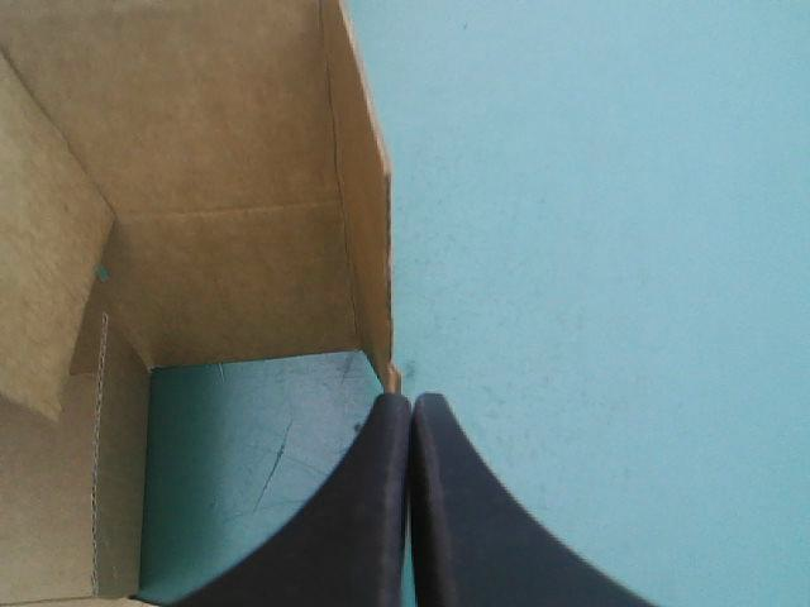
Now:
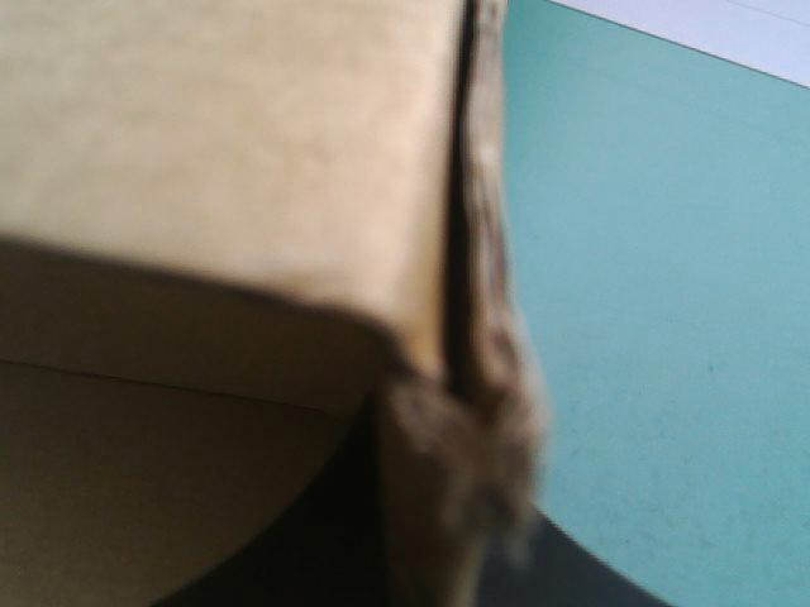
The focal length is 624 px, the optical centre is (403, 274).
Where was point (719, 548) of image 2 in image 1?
[398, 239]
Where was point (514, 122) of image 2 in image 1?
out of view
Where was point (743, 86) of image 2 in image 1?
out of view
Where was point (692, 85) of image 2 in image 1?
out of view
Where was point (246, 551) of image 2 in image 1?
on the gripper
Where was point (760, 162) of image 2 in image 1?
out of view
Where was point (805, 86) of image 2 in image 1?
out of view
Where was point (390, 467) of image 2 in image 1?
on the gripper
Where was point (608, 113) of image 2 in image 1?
out of view
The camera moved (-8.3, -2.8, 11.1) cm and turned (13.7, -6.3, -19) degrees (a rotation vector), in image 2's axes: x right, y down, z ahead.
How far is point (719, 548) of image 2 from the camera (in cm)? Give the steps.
Match in image 1: (398, 239)
Lens distortion: small
With the camera's turn undone = (398, 239) rotated by (-13.7, 6.3, 19) degrees = (453, 399)
Parallax in x = 453 − 719 = -266 px
Pixels from centre = 453 − 403 = 50 px
Depth = (focal length × move right − pixels from centre × move ahead) / parallax = (624 × (-8.3) − 50 × 11.1) / (-266) = (-5179.2 − 555) / (-266) = -5734.2 / (-266) = 21.6 cm
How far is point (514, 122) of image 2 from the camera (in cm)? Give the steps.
Match in image 1: out of view, so can't triangulate
Estimated depth ≈ 32.8 cm
